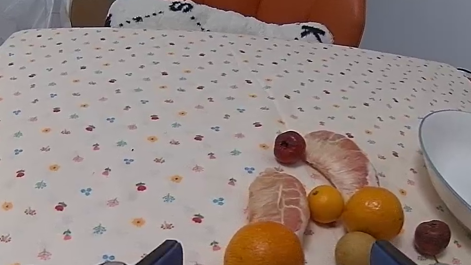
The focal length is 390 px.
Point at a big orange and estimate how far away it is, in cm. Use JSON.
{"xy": [263, 256], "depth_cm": 17.6}
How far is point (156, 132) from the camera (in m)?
0.299
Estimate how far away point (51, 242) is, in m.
0.191
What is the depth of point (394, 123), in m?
0.403
